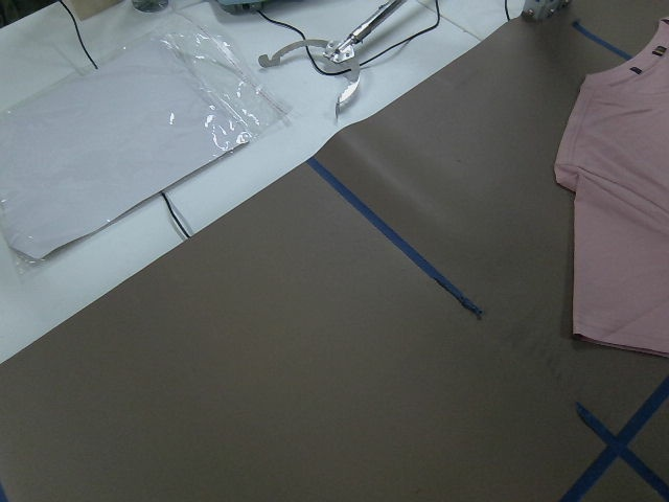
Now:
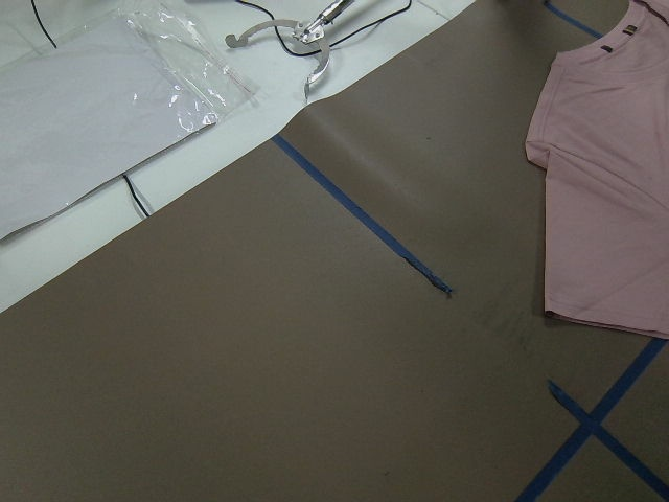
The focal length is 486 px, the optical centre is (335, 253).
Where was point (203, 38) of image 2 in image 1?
[237, 58]
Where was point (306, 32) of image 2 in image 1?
[337, 52]
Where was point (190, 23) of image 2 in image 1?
[225, 44]
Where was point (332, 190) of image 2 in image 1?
[365, 212]
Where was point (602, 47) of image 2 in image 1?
[631, 69]
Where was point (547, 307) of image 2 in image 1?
[575, 330]
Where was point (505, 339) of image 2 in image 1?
[534, 361]
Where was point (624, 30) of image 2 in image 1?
[654, 51]
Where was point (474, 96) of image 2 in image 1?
[502, 119]
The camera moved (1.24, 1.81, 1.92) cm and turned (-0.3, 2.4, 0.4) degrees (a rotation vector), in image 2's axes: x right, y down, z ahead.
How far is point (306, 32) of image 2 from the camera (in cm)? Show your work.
Same point in image 1: (337, 52)
Lens distortion: small
With the camera's turn undone = (337, 52) rotated by (0.3, -2.4, -0.4) degrees = (315, 49)
Shift in y = 49 − 32 = 17 px
Pixels from centre = 49 − 253 = -204 px
Depth = (focal length × move down − pixels from centre × move ahead) / shift = (486 × 1.81 − (-204) × 1.92) / 17 = (879.66 − (-391.68)) / 17 = 1271.34 / 17 = 74.8 cm
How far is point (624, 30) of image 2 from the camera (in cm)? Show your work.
Same point in image 1: (654, 51)
Lens distortion: small
With the camera's turn undone = (654, 51) rotated by (0.3, -2.4, -0.4) degrees = (625, 51)
Shift in y = 51 − 30 = 21 px
Pixels from centre = 51 − 253 = -202 px
Depth = (focal length × move down − pixels from centre × move ahead) / shift = (486 × 1.81 − (-202) × 1.92) / 21 = (879.66 − (-387.84)) / 21 = 1267.5 / 21 = 60.4 cm
